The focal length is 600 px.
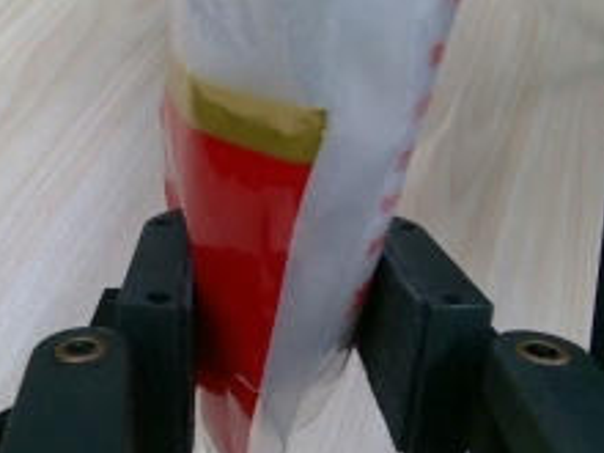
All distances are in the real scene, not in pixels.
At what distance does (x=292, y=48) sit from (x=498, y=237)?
21.6 cm

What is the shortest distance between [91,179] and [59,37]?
0.089 m

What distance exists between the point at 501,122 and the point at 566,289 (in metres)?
0.091

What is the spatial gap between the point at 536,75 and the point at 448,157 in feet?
0.281

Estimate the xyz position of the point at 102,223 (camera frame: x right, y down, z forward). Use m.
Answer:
(-0.078, -0.001, 0.228)

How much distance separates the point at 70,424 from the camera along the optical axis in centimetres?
5.8

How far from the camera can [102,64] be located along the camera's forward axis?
27.7 centimetres

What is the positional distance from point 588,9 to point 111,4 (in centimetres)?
27.2

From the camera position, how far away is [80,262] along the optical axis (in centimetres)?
21.7

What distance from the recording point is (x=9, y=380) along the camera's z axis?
0.187 m

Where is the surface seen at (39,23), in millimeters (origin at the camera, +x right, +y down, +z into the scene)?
(-128, -99, 285)

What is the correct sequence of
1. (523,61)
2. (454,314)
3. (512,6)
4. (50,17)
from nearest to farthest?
(454,314) < (50,17) < (523,61) < (512,6)

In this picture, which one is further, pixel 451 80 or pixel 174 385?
pixel 451 80

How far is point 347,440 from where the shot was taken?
0.657ft

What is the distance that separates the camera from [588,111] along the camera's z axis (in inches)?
12.60

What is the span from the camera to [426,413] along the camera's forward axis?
0.080 m

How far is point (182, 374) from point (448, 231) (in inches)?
7.70

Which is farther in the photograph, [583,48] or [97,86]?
[583,48]

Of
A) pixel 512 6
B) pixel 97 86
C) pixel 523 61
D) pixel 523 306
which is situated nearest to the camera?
pixel 523 306

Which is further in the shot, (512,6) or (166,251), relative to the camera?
(512,6)

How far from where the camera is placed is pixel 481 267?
0.825ft

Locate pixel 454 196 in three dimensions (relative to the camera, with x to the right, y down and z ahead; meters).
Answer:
(0.066, -0.013, 0.271)

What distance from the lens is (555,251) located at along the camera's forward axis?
26.4 centimetres
